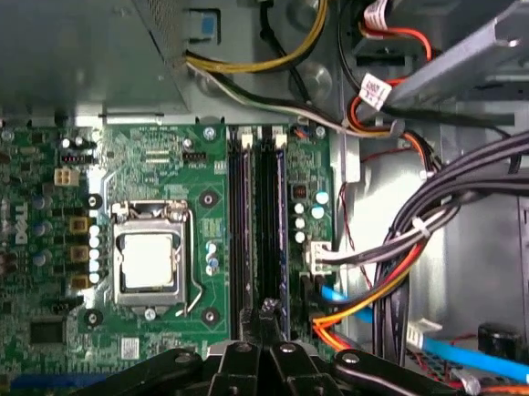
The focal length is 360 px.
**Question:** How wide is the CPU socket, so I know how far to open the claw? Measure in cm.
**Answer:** 4.6

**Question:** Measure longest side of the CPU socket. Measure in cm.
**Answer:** 6.7

